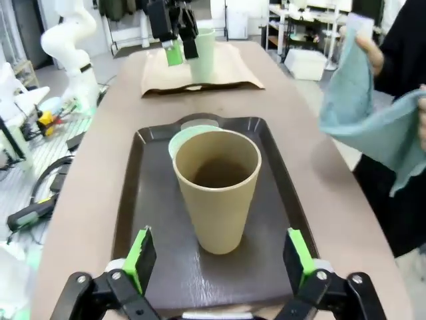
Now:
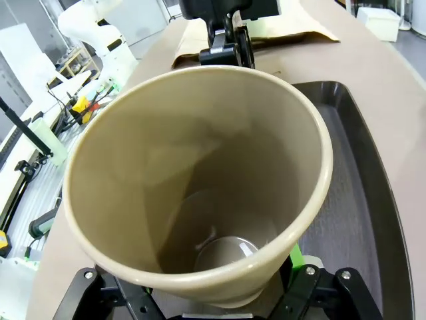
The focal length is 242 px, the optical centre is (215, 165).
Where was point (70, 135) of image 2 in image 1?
[33, 144]
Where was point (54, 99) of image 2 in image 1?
[16, 108]
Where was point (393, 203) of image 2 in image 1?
[289, 178]
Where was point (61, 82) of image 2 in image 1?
[22, 92]
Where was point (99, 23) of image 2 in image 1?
[75, 47]
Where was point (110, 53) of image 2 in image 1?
[80, 74]
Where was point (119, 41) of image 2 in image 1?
[89, 65]
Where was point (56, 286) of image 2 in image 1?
[70, 248]
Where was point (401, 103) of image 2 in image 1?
[300, 130]
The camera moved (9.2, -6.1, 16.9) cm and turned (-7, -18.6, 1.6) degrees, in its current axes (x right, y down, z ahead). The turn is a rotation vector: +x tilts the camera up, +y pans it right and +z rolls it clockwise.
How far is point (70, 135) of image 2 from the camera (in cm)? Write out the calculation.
Same point in image 1: (33, 144)
Lens distortion: too large to triangulate
Estimated depth ≈ 79.3 cm
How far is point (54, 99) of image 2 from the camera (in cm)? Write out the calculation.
Same point in image 1: (16, 108)
Lens distortion: too large to triangulate
Estimated depth ≈ 89.7 cm
